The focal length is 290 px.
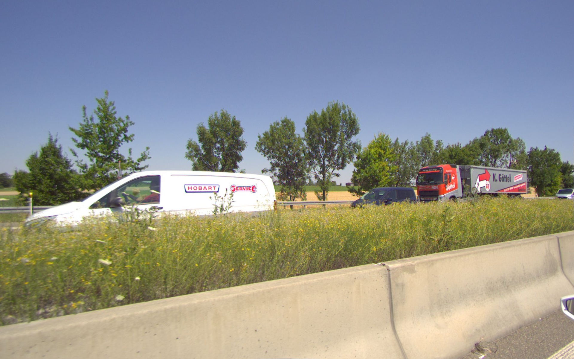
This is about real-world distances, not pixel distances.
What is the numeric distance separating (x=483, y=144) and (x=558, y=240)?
48444 mm

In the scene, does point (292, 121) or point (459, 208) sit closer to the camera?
point (459, 208)

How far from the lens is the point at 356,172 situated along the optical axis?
107 ft

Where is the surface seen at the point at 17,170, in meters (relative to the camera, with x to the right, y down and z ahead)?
(-17.35, -0.70, 18.79)

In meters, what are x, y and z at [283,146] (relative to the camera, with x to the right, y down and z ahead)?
(-0.54, -3.10, 27.08)

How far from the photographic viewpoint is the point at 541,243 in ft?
13.3

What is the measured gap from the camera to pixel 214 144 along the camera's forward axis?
25590 millimetres

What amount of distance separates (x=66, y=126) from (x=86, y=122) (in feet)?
3.73

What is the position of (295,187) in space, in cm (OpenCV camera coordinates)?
(17, 15, 772)

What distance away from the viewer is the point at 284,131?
27983mm

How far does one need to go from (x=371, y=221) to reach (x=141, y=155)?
21.9m

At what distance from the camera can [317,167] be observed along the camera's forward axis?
2981 centimetres

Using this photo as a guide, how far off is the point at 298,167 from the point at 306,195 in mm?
20620

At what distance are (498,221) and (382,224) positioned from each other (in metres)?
2.68

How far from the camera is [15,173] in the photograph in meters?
18.1

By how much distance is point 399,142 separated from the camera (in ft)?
118

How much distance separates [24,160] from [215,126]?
12.5m

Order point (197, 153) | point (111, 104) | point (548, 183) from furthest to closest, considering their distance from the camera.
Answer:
point (548, 183) → point (197, 153) → point (111, 104)

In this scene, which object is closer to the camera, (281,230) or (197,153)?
(281,230)

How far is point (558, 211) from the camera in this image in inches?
232

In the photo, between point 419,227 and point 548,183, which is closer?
point 419,227

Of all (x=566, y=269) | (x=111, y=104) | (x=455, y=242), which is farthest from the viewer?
(x=111, y=104)

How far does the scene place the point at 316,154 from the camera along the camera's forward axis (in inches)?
1295
